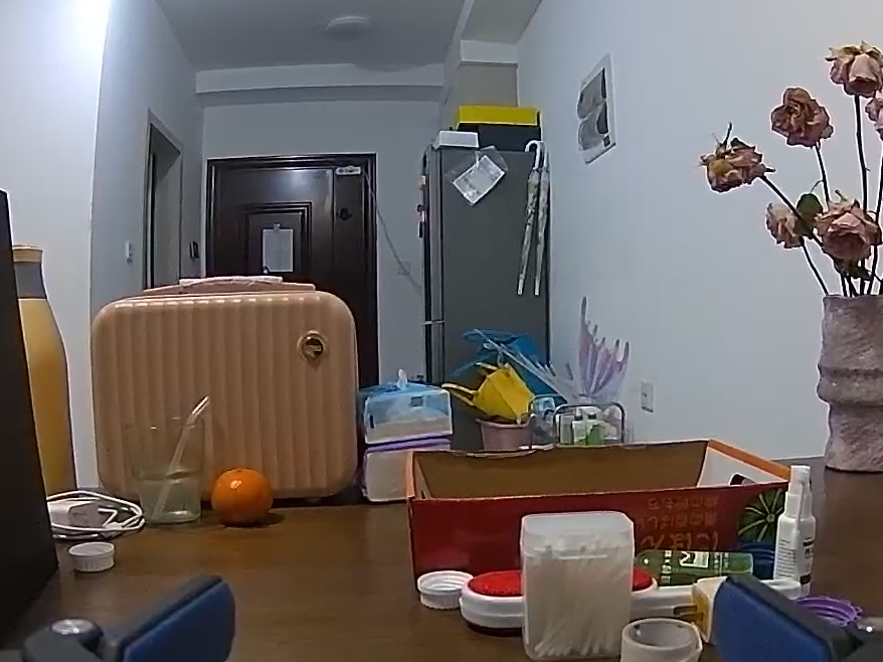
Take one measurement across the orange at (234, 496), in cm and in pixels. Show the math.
Actual size ≈ 6.4 cm
Opposite edges: (210, 496), (272, 496)
Size in pixels = 272 - 210 = 62 px
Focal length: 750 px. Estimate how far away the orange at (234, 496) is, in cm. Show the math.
Depth = focal length * actual size / size in pixels = 750 * 6.4 / 62 = 77.4 cm
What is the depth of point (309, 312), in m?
0.801
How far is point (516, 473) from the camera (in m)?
0.778
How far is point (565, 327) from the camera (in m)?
3.182
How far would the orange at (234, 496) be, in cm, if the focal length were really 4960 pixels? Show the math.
Depth = focal length * actual size / size in pixels = 4960 * 6.4 / 62 = 512.0 cm
